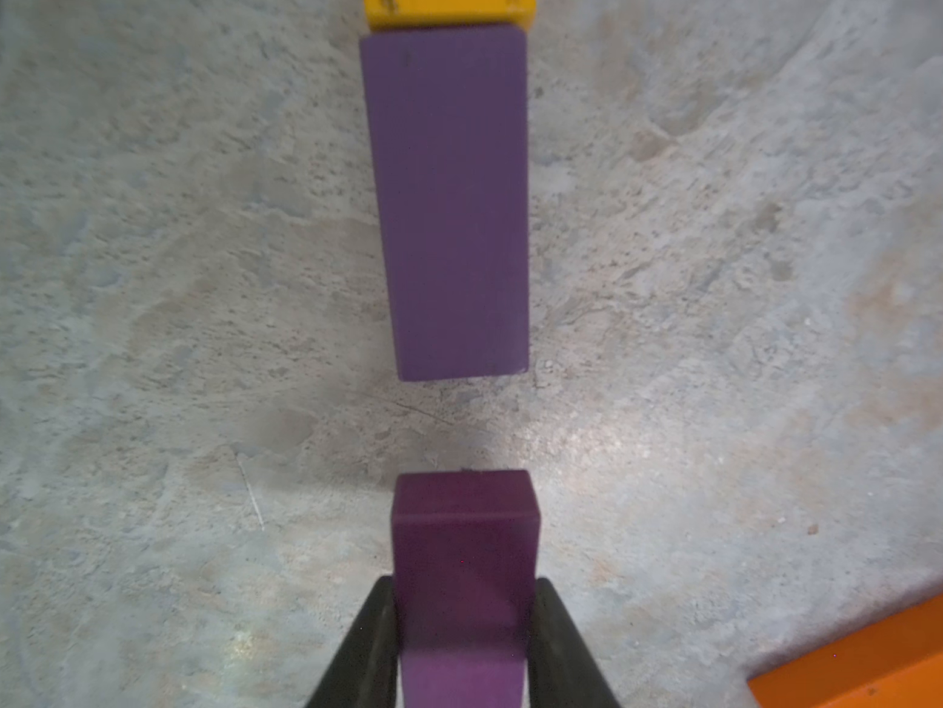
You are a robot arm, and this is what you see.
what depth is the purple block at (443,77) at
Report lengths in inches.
Depth: 2.8 inches.
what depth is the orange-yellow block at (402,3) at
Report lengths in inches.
Depth: 2.6 inches.
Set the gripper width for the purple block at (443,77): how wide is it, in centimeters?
Approximately 2.8 centimeters.
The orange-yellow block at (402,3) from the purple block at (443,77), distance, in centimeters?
Best guess: 1.2 centimeters.
